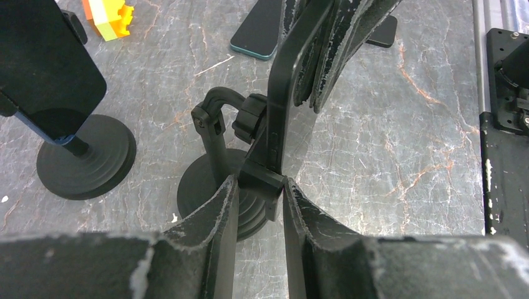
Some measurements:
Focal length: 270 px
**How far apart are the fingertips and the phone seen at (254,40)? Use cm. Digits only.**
33.1

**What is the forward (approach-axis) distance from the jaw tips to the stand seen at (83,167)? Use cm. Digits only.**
10.6

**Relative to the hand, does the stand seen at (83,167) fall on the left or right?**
left

